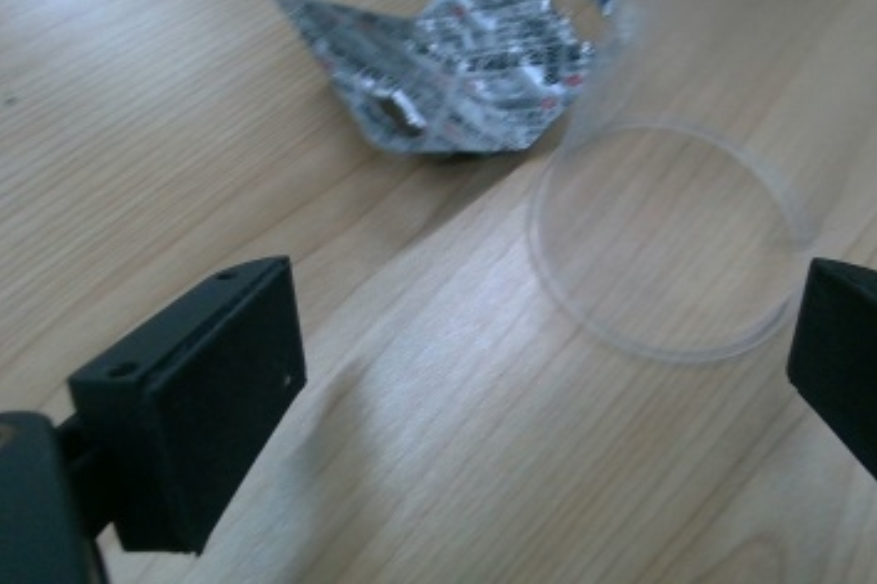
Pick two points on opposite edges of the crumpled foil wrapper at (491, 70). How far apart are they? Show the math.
Real size ≈ 6.5 cm
Endpoints: (328, 76), (588, 68)
Size in pixels = √((588 − 328)² + (76 − 68)²) = 260 px
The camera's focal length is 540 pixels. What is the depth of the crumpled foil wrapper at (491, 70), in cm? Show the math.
Depth = focal length × real size ÷ size in pixels = 540 × 6.5 ÷ 260 = 13.5 cm
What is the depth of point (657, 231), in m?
0.136
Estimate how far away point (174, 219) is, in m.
0.131
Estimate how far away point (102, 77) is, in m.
0.149
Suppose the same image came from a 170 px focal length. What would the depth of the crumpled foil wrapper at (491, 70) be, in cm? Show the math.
Depth = focal length × real size ÷ size in pixels = 170 × 6.5 ÷ 260 = 4.2 cm
